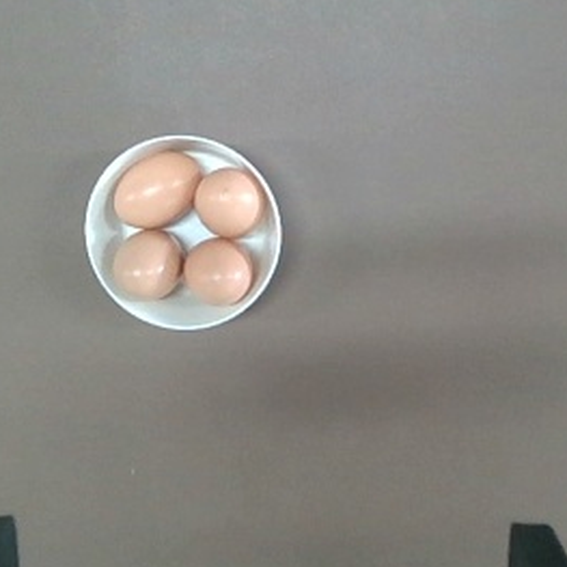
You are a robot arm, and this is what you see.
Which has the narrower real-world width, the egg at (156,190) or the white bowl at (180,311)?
egg
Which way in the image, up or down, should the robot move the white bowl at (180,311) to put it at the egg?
up
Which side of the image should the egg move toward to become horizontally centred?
right
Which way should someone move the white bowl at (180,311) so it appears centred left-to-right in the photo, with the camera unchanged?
right
